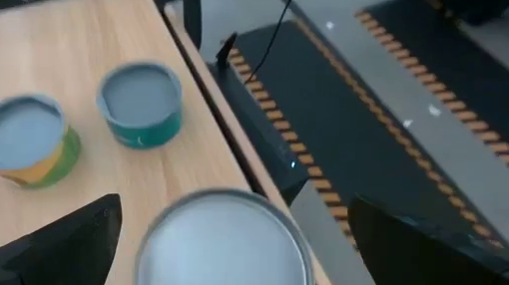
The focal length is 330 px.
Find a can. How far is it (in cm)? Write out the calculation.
Pixel: (226, 276)
Edges: (137, 258), (309, 258)
Apparent span = 309 - 137 = 172 px
Real span ≈ 6.9 cm
Distance from the camera = focal length * real span / apparent span = 330 * 6.9 / 172 = 13.2 cm
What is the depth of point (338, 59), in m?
1.675
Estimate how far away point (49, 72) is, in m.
0.299
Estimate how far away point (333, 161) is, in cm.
136.1
